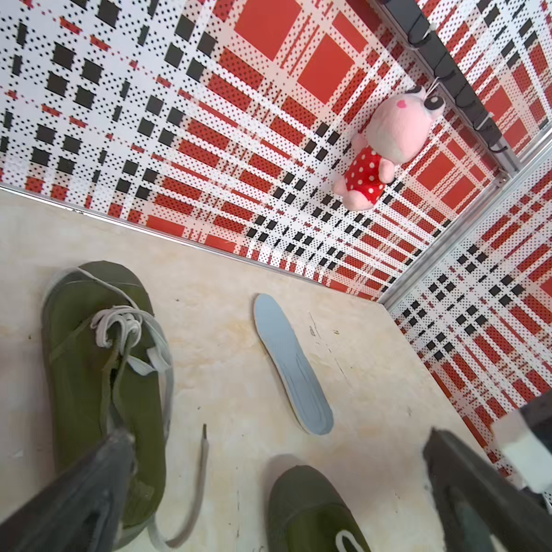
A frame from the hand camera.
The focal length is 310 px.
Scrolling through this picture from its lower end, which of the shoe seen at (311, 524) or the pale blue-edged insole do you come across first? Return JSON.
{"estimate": "the shoe"}
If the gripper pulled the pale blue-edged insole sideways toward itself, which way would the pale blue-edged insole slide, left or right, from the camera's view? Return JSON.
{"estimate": "left"}
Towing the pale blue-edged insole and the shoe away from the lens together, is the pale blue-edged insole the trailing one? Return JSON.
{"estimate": "no"}
